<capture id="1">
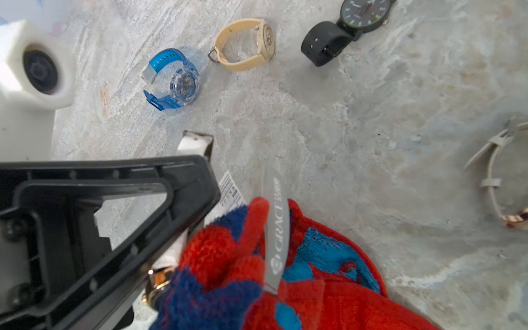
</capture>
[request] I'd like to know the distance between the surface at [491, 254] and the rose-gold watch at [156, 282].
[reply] Somewhere around 0.226 metres.
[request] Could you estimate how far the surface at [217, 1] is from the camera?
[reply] It's about 0.337 metres away.
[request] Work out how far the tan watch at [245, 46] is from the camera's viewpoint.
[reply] It's 0.308 metres away.
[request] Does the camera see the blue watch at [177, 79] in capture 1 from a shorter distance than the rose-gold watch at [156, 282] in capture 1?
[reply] No.
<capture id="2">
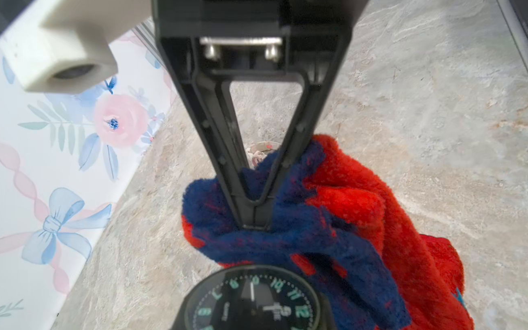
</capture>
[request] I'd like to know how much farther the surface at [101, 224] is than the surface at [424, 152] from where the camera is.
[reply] The surface at [101, 224] sits 0.307 metres further back.
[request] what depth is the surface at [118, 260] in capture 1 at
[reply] Approximately 0.073 metres.
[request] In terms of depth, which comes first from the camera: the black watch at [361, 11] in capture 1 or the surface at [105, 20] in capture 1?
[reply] The nearer one is the black watch at [361, 11] in capture 1.
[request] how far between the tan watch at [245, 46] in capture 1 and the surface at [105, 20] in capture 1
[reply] They're about 0.300 metres apart.
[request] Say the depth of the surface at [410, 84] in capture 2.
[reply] About 0.350 metres.
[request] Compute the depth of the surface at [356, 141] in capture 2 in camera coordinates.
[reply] It's roughly 0.344 metres from the lens.
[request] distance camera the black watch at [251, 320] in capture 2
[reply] That's 0.062 metres.
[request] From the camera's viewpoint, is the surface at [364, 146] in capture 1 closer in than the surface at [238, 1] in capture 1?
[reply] Yes.
